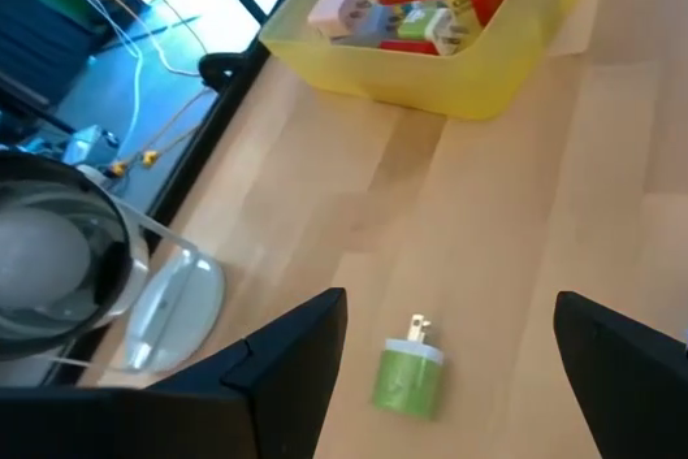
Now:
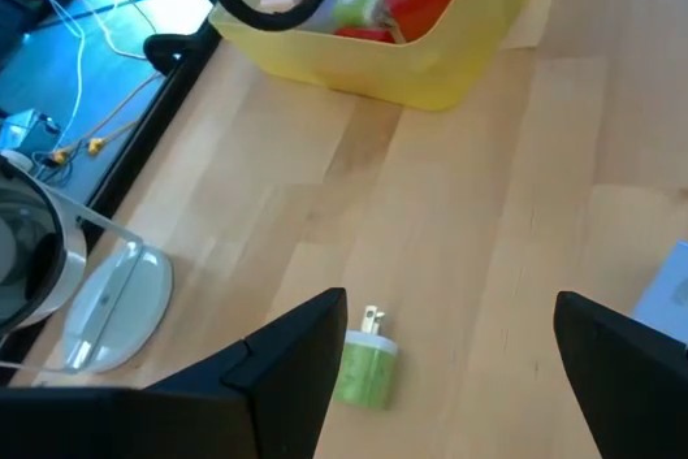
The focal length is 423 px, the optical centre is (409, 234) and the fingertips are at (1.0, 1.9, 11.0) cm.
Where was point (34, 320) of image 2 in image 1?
[102, 323]
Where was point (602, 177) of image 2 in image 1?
[655, 185]
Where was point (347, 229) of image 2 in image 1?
[392, 239]
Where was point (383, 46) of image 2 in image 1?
[426, 58]
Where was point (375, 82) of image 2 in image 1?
[418, 94]
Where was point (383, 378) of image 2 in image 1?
[430, 387]
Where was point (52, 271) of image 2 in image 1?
[120, 277]
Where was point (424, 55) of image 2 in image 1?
[467, 66]
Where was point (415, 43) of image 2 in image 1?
[459, 55]
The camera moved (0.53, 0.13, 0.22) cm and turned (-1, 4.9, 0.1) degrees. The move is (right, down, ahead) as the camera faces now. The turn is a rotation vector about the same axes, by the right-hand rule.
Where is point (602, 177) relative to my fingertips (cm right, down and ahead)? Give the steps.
In image 1: (655, 185)
Lens distortion: small
Without the rotation = (655, 185) rotated by (1, -4.9, -0.1) degrees = (609, 179)
Shift in x = 609 - 602 = 7 px, too small to triangulate
Depth by eye ≈ 23.9 cm
Right of the camera = (x - centre x) × depth / focal length = (602 - 409) × 23.9 / 423 = 10.9 cm
Down from the camera = (y - centre y) × depth / focal length = (177 - 234) × 23.9 / 423 = -3.2 cm
Offset = (right, down, depth) - fingertips = (10.9, -3.2, 23.9) - (1.0, 1.9, 11.0) = (9.9, -5.1, 12.9) cm
Between the fingers? no
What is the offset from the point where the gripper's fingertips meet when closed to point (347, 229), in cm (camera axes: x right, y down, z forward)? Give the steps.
In image 1: (392, 239)
Lens distortion: small
Without the rotation = (392, 239) rotated by (1, -4.9, -0.1) degrees = (356, 232)
Shift in x = 356 - 347 = 9 px, too small to triangulate
Depth by eye ≈ 29.2 cm
Right of the camera = (x - centre x) × depth / focal length = (347 - 409) × 29.2 / 423 = -4.3 cm
Down from the camera = (y - centre y) × depth / focal length = (229 - 234) × 29.2 / 423 = -0.3 cm
Offset = (right, down, depth) - fingertips = (-4.3, -0.3, 29.2) - (1.0, 1.9, 11.0) = (-5.3, -2.2, 18.2) cm
Between the fingers? no
